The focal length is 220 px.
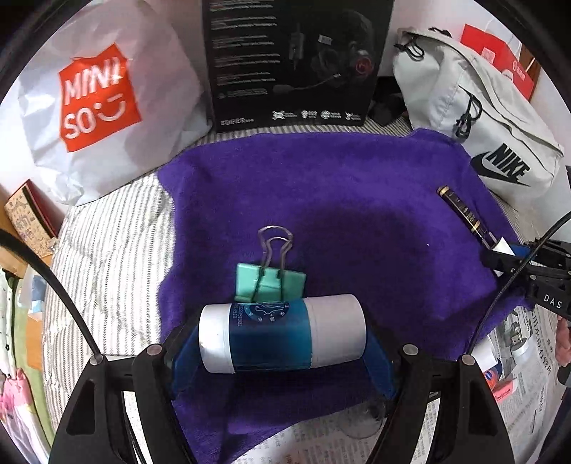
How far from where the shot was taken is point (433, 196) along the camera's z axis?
0.198 metres

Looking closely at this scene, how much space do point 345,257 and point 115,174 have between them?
24.0cm

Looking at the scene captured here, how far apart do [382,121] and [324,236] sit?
25.5cm

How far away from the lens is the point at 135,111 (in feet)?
0.413

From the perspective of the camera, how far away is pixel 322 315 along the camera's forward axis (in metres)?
0.088

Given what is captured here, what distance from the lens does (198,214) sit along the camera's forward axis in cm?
14.7

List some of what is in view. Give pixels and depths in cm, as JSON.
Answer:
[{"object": "green binder clip", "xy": [269, 282], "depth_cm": 13.1}, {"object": "purple towel", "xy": [339, 186], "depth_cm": 19.4}]

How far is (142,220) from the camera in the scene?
17.9 cm

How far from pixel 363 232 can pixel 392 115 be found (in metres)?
0.253

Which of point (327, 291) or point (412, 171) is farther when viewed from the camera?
point (412, 171)

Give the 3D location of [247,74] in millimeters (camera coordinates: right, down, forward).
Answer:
(-38, -190, 182)

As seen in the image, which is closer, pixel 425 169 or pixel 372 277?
pixel 372 277

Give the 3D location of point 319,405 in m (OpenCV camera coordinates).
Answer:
(0.023, 0.095, 0.106)

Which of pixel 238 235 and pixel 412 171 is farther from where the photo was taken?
pixel 412 171

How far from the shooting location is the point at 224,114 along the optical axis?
22.3cm

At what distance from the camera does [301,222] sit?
0.566 ft

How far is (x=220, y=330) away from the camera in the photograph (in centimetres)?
8.5

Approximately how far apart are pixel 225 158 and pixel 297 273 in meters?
0.119
